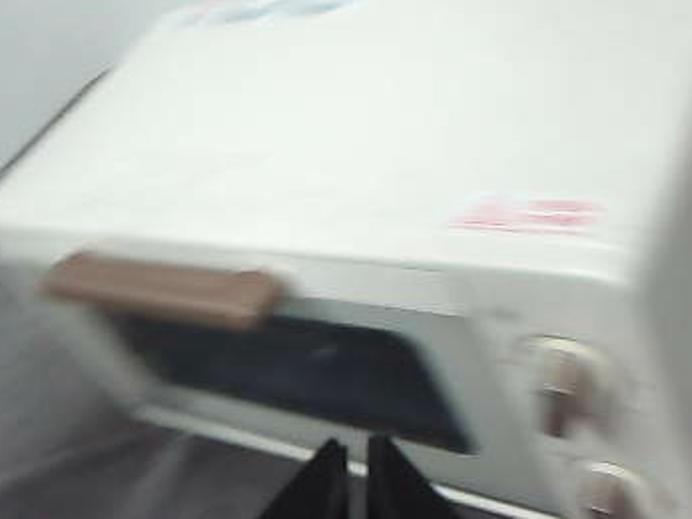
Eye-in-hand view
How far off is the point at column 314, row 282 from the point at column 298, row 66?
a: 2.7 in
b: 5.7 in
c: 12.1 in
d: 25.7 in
b
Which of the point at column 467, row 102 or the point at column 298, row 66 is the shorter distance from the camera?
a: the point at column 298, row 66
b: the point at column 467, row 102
b
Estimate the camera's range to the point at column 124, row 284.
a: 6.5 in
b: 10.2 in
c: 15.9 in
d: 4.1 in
c
